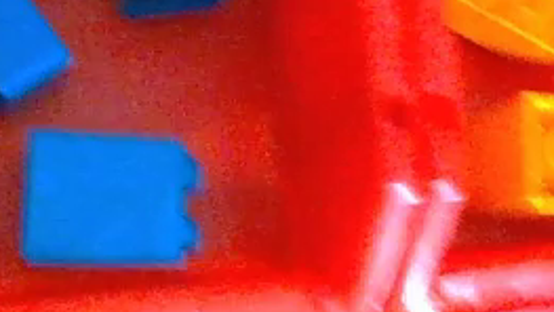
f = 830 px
If the wrist camera were aimed at the blue brick at pixel column 108, row 197, which way should it pan to aim at the yellow lego at pixel column 515, row 1, right or left?
right
To spot the blue brick at pixel column 108, row 197 near the beginning of an edge-to-edge sweep of the photo, should the sweep begin at the right or left edge?
left
Which side of the image centre has room free of the yellow lego at pixel column 515, row 1, right or left?
left
